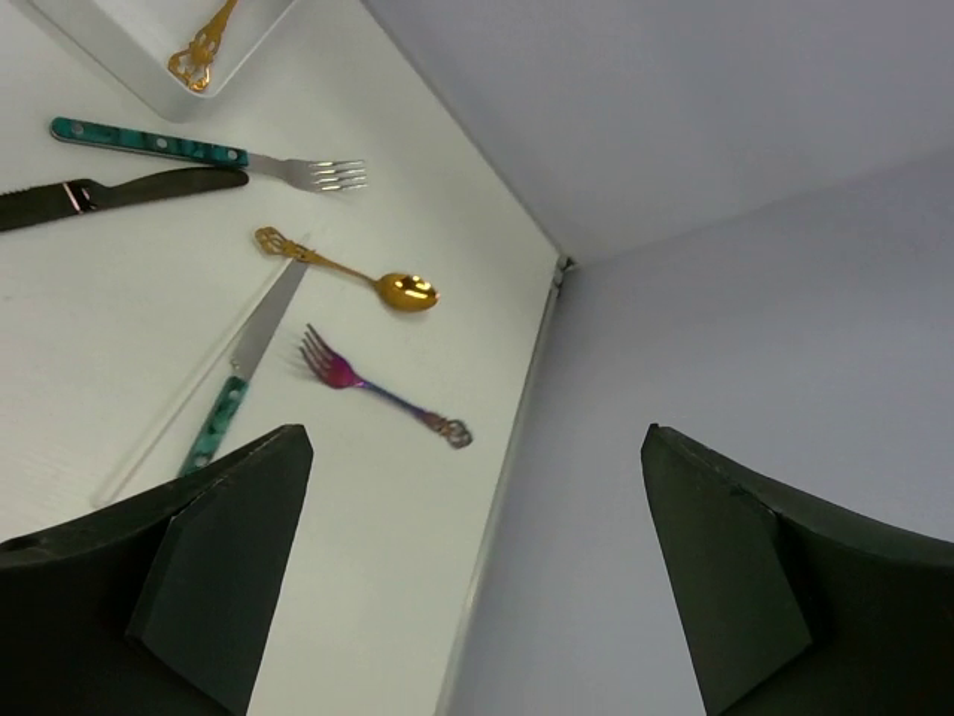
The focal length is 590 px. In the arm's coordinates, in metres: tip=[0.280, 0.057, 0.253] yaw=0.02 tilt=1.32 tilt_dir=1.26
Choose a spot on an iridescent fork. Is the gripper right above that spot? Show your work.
Iridescent fork: at (373, 390)
Going straight down, the gripper lands at: (101, 489)
Offset right in the image ≈ 0.178 m
Offset up in the image ≈ 0.086 m
Image right, in the arm's axes = (cos(yaw), sin(yaw)) = (cos(0.02), sin(0.02)) = (1.000, 0.020)
Image up, in the arm's axes = (-sin(yaw), cos(yaw)) = (-0.020, 1.000)
Move = offset right * image right + offset up * image up = 0.178 * (1.000, 0.020) + 0.086 * (-0.020, 1.000) = (0.176, 0.090) m
Goal = tip + move = (0.280, 0.057) + (0.176, 0.090) = (0.456, 0.147) m
Distance to move = sqrt(0.176^2 + 0.090^2) = 0.198 m
Lined up (within 0.02 m)? 0.198 >= 0.02, so no
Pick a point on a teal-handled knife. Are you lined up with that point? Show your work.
Teal-handled knife: at (245, 373)
Going straight down, the gripper lands at: (101, 489)
Offset right in the image ≈ 0.073 m
Offset up in the image ≈ 0.079 m
Image right, in the arm's axes = (cos(yaw), sin(yaw)) = (cos(0.02), sin(0.02)) = (1.000, 0.020)
Image up, in the arm's axes = (-sin(yaw), cos(yaw)) = (-0.020, 1.000)
Move = offset right * image right + offset up * image up = 0.073 * (1.000, 0.020) + 0.079 * (-0.020, 1.000) = (0.071, 0.080) m
Goal = tip + move = (0.280, 0.057) + (0.071, 0.080) = (0.351, 0.137) m
Distance to move = sqrt(0.071^2 + 0.080^2) = 0.107 m
Lined up (within 0.02 m)? 0.107 >= 0.02, so no
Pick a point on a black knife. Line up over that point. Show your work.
Black knife: at (121, 191)
Going straight down, the gripper lands at: (101, 489)
Offset right in the image ≈ -0.020 m, ignoring height (the point only appears right of the landing spot because of the viewpoint)
Offset up in the image ≈ 0.169 m
Image right, in the arm's axes = (cos(yaw), sin(yaw)) = (cos(0.02), sin(0.02)) = (1.000, 0.020)
Image up, in the arm's axes = (-sin(yaw), cos(yaw)) = (-0.020, 1.000)
Move = offset right * image right + offset up * image up = -0.020 * (1.000, 0.020) + 0.169 * (-0.020, 1.000) = (-0.023, 0.169) m
Goal = tip + move = (0.280, 0.057) + (-0.023, 0.169) = (0.257, 0.226) m
Distance to move = sqrt((-0.023)^2 + 0.169^2) = 0.171 m
Lined up before moving (within 0.02 m)? 0.171 >= 0.02, so no
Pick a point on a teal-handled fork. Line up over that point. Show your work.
Teal-handled fork: at (194, 151)
Going straight down, the gripper lands at: (101, 489)
Offset right in the image ≈ 0.015 m
Offset up in the image ≈ 0.214 m
Image right, in the arm's axes = (cos(yaw), sin(yaw)) = (cos(0.02), sin(0.02)) = (1.000, 0.020)
Image up, in the arm's axes = (-sin(yaw), cos(yaw)) = (-0.020, 1.000)
Move = offset right * image right + offset up * image up = 0.015 * (1.000, 0.020) + 0.214 * (-0.020, 1.000) = (0.011, 0.214) m
Goal = tip + move = (0.280, 0.057) + (0.011, 0.214) = (0.291, 0.271) m
Distance to move = sqrt(0.011^2 + 0.214^2) = 0.214 m
Lined up before moving (within 0.02 m)? 0.214 >= 0.02, so no
